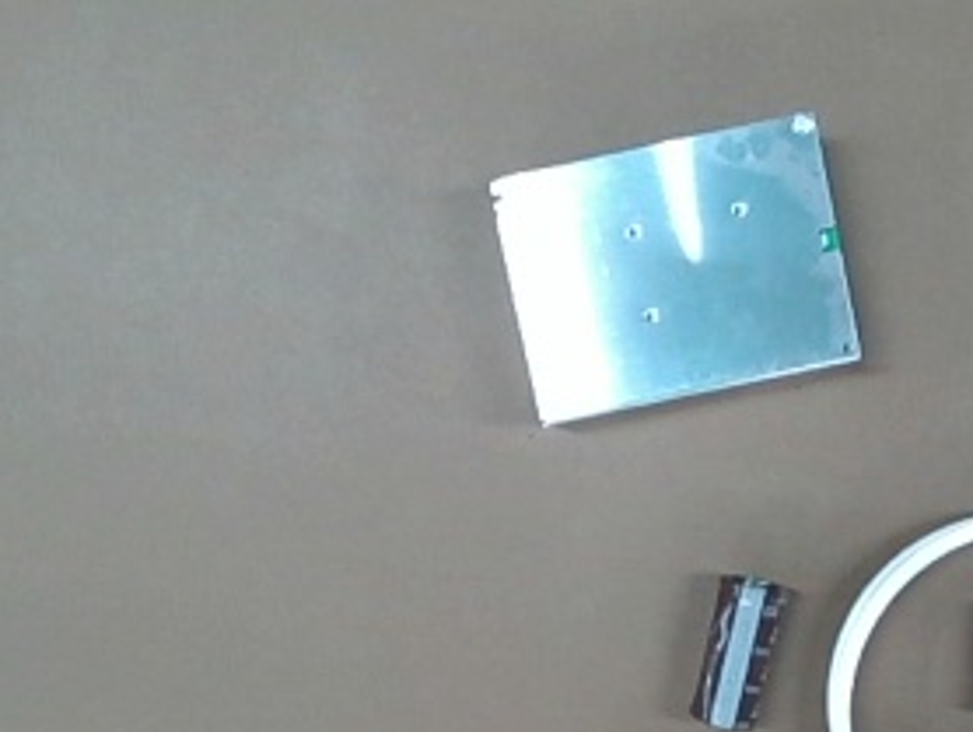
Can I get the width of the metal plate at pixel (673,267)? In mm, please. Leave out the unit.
130
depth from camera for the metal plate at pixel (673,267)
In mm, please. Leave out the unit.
538
